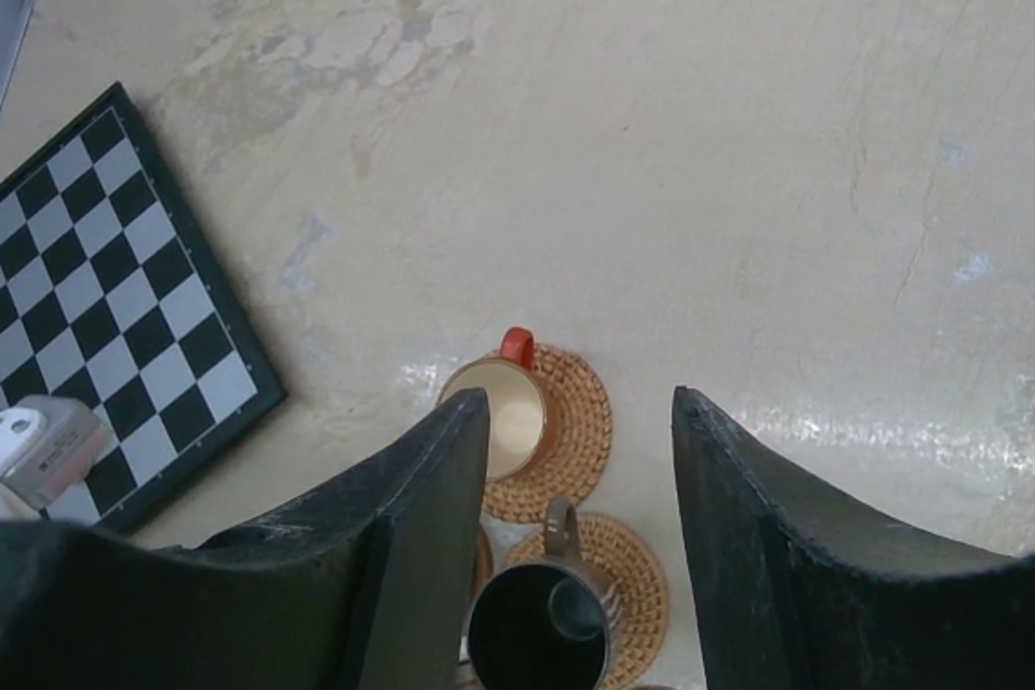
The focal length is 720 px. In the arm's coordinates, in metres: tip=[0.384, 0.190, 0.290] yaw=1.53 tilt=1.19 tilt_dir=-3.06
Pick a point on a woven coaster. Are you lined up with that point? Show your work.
Woven coaster: at (571, 471)
Going straight down, the gripper lands at: (716, 484)
Error right in the picture ≈ -0.082 m
Error up in the picture ≈ 0.009 m
Picture right, in the arm's axes = (cos(yaw), sin(yaw)) = (cos(1.53), sin(1.53)) = (0.041, 0.999)
Picture up, in the arm's axes = (-sin(yaw), cos(yaw)) = (-0.999, 0.041)
Move = error right × picture right + error up × picture up = -0.082 × (0.041, 0.999) + 0.009 × (-0.999, 0.041) = (-0.012, -0.082) m
New position = tip + move = (0.384, 0.190) + (-0.012, -0.082) = (0.372, 0.108) m
Length of the move = √((-0.012)² + (-0.082)²) = 0.083 m
Lined up (within 0.02 m)? 0.083 ≥ 0.02, so no
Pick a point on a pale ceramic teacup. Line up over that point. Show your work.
Pale ceramic teacup: at (525, 420)
Going straight down, the gripper lands at: (716, 484)
Error right in the picture ≈ -0.090 m
Error up in the picture ≈ 0.030 m
Picture right, in the arm's axes = (cos(yaw), sin(yaw)) = (cos(1.53), sin(1.53)) = (0.041, 0.999)
Picture up, in the arm's axes = (-sin(yaw), cos(yaw)) = (-0.999, 0.041)
Move = error right × picture right + error up × picture up = -0.090 × (0.041, 0.999) + 0.030 × (-0.999, 0.041) = (-0.034, -0.089) m
New position = tip + move = (0.384, 0.190) + (-0.034, -0.089) = (0.350, 0.101) m
Length of the move = √((-0.034)² + (-0.089)²) = 0.095 m
Lined up to begin with (within 0.02 m)? 0.095 ≥ 0.02, so no
